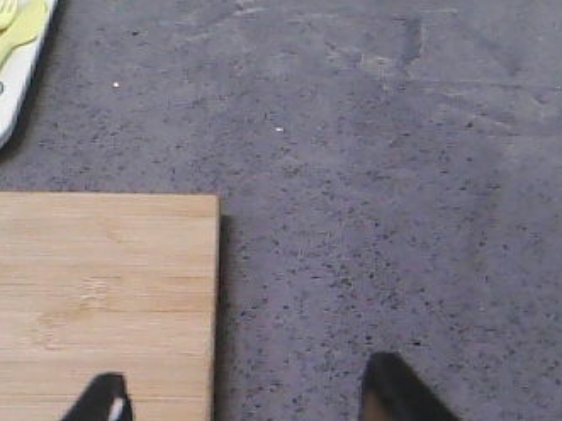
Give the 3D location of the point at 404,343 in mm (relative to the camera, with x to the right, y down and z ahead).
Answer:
(54, 58, 367)

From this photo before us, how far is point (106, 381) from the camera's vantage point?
0.355ft

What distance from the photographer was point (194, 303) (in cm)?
35.9

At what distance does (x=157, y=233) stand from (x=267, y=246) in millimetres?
57

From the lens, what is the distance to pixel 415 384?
0.102 metres

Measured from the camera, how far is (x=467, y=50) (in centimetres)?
59.7

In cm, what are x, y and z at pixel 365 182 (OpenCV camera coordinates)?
(4.7, -1.5, 46.3)

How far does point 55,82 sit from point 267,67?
0.143m

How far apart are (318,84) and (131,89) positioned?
0.123 metres

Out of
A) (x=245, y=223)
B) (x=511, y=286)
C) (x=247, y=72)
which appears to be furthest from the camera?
(x=247, y=72)

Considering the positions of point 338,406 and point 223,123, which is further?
point 223,123

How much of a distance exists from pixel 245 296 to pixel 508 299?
0.121 m

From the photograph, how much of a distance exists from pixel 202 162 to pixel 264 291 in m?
0.113

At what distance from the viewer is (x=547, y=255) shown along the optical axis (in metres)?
0.420

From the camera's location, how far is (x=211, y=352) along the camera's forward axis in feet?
1.111

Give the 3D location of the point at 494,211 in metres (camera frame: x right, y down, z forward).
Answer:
(0.112, 0.000, 0.448)

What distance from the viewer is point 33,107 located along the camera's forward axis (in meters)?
0.515

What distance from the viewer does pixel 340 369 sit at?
0.354 metres

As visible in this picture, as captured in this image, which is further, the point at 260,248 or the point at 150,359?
the point at 260,248

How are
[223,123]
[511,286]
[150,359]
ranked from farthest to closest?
[223,123]
[511,286]
[150,359]

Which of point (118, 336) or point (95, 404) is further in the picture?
point (118, 336)

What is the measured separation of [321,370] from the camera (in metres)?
0.352

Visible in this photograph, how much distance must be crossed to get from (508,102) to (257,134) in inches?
6.48
